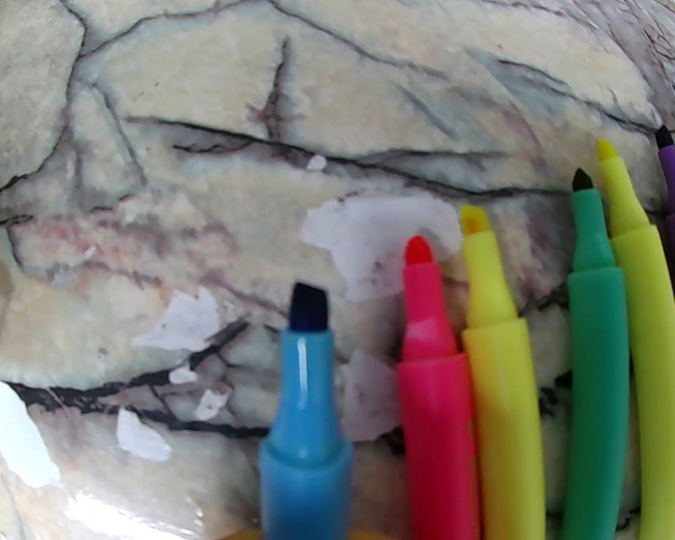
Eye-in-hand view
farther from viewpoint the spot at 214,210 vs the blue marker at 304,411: the spot at 214,210
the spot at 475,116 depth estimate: 10.9 cm
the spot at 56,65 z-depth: 11.0 cm
